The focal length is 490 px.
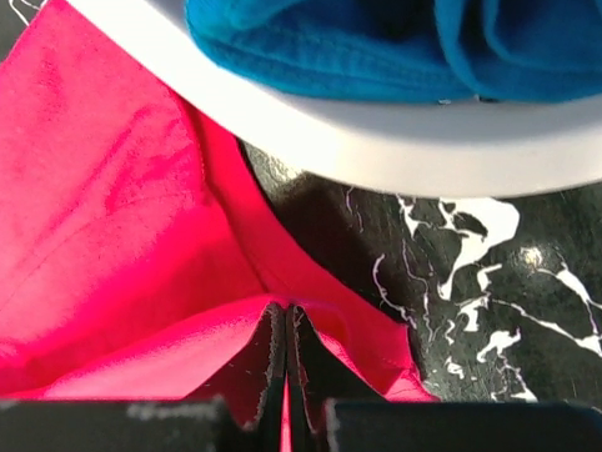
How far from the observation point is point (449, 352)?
0.720 feet

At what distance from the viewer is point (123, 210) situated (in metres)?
0.22

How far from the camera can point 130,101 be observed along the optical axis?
0.20 meters

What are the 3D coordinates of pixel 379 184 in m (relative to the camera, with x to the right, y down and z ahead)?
(0.015, -0.008, 0.094)

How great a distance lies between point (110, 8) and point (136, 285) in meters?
0.18

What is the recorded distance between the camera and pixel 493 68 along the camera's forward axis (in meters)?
0.09

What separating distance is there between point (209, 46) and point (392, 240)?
0.13 metres

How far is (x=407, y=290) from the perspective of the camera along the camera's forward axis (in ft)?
0.69

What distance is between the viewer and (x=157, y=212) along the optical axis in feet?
0.72

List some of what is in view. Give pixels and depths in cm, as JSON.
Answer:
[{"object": "blue t-shirt", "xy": [449, 24], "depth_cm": 8.1}, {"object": "basket", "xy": [386, 149], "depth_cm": 9.0}]

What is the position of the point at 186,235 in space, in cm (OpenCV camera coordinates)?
(-5.2, 0.4, 22.2)

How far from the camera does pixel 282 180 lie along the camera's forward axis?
0.655 feet

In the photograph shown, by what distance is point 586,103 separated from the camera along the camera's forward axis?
0.08 m

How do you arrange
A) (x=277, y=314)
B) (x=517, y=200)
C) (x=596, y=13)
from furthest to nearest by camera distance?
(x=517, y=200) → (x=277, y=314) → (x=596, y=13)

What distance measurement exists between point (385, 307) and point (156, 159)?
0.386 feet

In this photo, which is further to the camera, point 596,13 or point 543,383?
point 543,383

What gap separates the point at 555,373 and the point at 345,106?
0.586 feet

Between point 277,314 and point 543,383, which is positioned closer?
point 277,314
